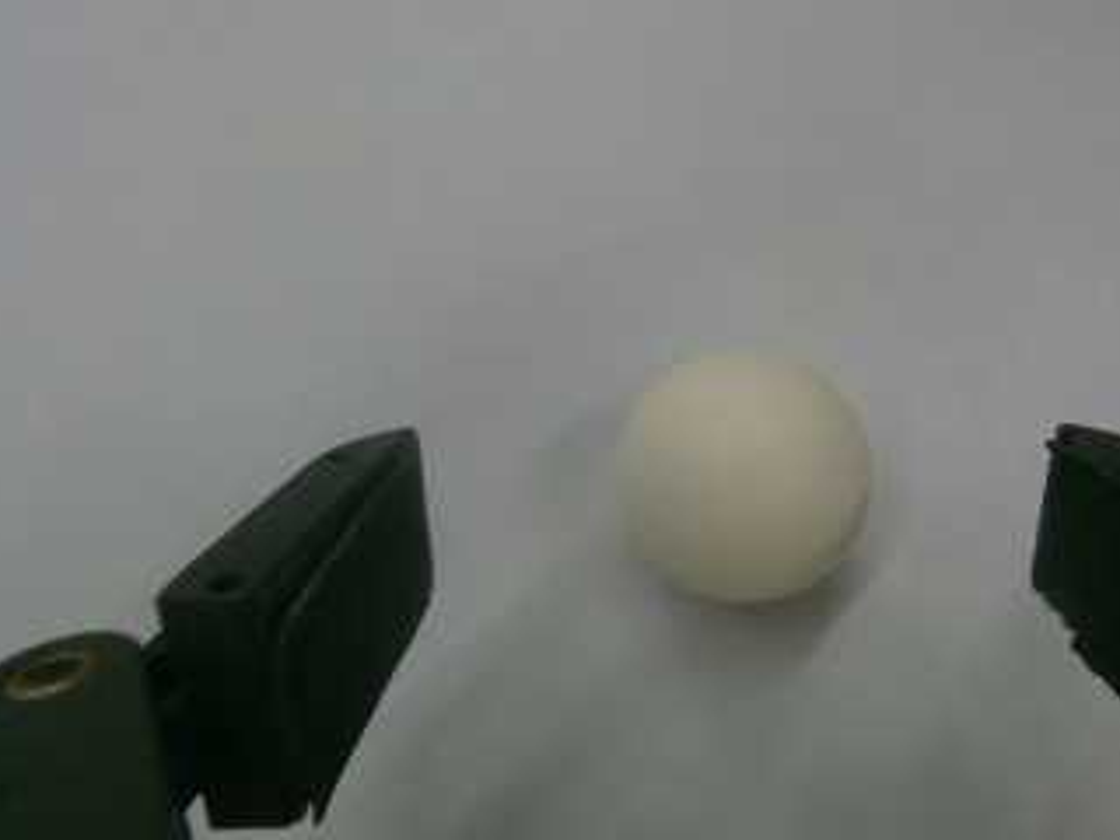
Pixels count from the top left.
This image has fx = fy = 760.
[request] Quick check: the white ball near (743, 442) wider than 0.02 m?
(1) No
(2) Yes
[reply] 2
